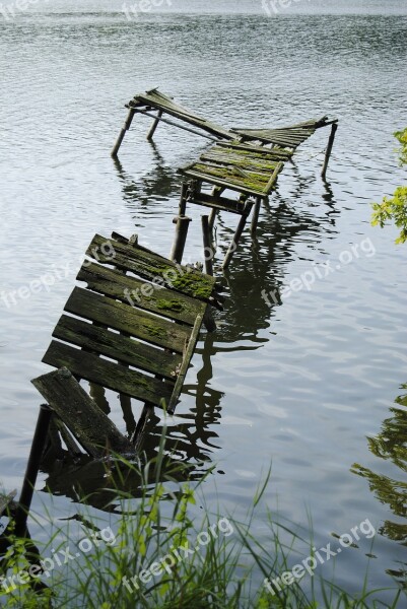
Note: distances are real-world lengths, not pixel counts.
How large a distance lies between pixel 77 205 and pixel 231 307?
6161 millimetres

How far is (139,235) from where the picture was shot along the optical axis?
17312mm

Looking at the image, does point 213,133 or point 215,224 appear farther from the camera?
point 213,133

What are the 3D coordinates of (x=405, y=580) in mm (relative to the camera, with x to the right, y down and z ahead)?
(1552, 2118, 7457)

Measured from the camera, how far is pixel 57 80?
35.3 metres

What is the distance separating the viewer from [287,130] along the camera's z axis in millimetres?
22609

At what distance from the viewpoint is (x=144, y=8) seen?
68312 mm

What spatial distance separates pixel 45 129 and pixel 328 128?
8.75 meters

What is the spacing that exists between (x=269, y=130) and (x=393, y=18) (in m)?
49.6

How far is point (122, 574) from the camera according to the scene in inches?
206

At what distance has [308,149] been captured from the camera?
87.9 feet

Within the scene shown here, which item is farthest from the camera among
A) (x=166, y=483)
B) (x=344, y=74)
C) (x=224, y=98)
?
(x=344, y=74)

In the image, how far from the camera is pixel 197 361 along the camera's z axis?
39.5ft

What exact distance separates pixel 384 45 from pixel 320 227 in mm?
35922

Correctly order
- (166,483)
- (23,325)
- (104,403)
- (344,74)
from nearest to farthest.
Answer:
(166,483) < (104,403) < (23,325) < (344,74)

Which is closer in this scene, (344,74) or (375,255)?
(375,255)

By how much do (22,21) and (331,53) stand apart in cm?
1792

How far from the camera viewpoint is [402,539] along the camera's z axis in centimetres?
812

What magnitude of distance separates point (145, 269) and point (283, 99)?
80.6 ft

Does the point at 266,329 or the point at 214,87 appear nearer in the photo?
the point at 266,329

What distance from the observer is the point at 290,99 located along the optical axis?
3406 centimetres

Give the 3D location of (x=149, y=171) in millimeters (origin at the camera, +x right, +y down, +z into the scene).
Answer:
(-1308, -3246, 23594)

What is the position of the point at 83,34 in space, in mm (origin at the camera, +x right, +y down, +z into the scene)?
(-6145, -13879, 49781)
